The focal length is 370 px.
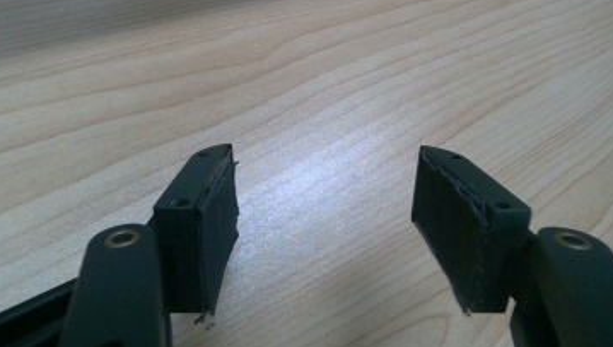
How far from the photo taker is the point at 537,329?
69 millimetres

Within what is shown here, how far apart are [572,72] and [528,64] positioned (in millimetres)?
32

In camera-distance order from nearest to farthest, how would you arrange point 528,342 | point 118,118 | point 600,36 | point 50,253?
1. point 528,342
2. point 50,253
3. point 118,118
4. point 600,36

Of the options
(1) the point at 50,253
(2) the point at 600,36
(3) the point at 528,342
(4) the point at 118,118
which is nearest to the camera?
(3) the point at 528,342

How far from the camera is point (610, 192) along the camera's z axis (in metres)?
0.175

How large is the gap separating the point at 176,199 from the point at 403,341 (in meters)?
0.086

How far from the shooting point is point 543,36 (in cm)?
22.5

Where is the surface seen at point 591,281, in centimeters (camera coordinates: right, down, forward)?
(4.8, 1.8, 6.1)

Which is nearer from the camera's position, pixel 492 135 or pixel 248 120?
pixel 248 120

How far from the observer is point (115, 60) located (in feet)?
0.457

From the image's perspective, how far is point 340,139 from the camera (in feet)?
0.489

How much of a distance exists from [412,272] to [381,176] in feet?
0.124

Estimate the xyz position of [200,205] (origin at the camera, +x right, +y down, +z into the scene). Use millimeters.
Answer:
(-21, 6, 74)

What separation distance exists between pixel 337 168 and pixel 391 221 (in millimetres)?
28

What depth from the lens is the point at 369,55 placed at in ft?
0.580

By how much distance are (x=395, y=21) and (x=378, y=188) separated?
102mm

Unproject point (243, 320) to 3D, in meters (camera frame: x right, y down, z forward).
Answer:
(-0.019, 0.043, 0.108)

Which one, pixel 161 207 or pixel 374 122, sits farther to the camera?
pixel 374 122

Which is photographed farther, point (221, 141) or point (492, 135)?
point (492, 135)

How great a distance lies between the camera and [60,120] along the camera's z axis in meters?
0.122

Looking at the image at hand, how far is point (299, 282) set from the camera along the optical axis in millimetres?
118

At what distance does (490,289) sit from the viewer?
0.080m

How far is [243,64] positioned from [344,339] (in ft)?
0.365
